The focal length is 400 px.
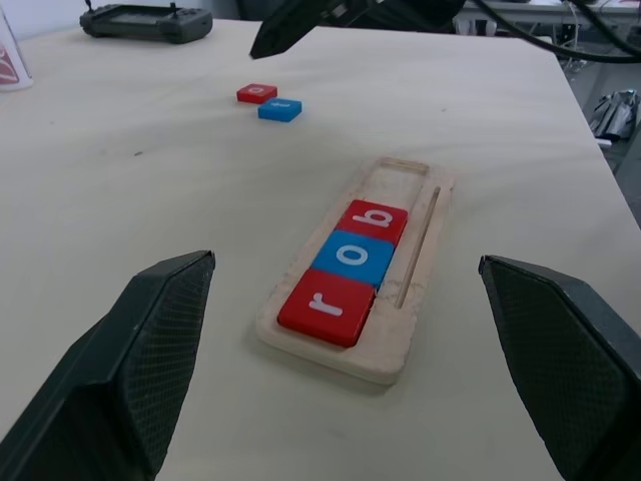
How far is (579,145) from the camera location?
33.1 centimetres

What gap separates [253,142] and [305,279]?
187mm

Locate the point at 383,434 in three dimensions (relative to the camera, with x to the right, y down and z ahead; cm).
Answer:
(2.2, 6.9, 14.1)

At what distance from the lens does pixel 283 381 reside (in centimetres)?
15.8

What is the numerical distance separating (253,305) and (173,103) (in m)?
0.303

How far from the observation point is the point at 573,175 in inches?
11.43

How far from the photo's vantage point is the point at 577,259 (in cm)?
21.7

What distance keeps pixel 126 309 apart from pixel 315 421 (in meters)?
0.101

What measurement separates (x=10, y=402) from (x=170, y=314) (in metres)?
0.129

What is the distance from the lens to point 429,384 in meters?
0.157

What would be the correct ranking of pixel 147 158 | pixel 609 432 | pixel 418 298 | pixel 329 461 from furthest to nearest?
1. pixel 147 158
2. pixel 418 298
3. pixel 329 461
4. pixel 609 432

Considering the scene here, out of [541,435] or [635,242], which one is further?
[635,242]

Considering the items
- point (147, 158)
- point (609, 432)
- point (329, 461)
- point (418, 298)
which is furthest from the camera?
point (147, 158)

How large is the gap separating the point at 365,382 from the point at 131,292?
11.0 cm

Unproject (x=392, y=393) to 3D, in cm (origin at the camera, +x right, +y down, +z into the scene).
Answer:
(2.8, 5.8, 15.3)

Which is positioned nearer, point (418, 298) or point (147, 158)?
point (418, 298)

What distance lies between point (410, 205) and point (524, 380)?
0.569 ft

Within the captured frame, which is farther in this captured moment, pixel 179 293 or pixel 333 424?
pixel 333 424

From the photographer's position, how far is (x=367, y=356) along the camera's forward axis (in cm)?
15.6

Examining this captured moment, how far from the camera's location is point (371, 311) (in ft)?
0.569

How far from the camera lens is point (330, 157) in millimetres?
309

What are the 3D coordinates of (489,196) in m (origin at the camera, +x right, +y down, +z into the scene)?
(0.114, -0.032, 0.266)

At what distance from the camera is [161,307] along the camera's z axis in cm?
6.9
